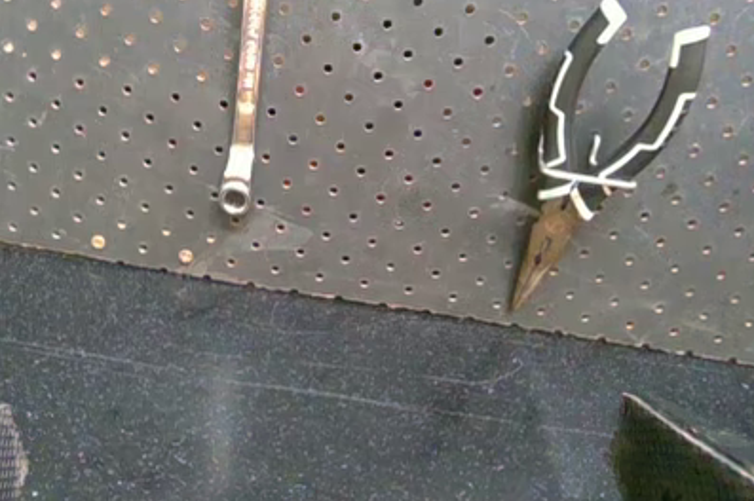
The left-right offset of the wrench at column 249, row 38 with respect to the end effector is 4.2 centimeters left.
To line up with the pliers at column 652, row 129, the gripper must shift right.
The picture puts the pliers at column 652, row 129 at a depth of 27.3 centimeters.
